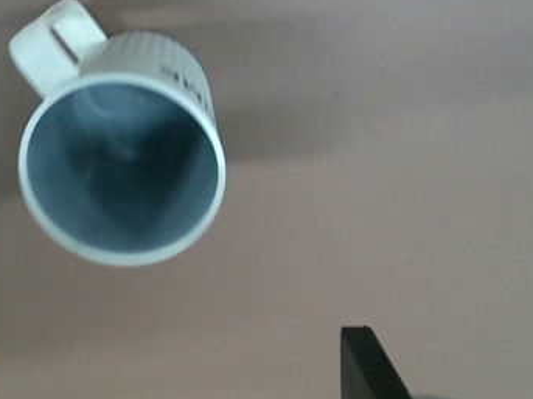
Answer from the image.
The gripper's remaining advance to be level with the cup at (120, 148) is 16.6 cm.
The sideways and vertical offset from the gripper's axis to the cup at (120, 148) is 3.4 cm to the left and 2.5 cm up.
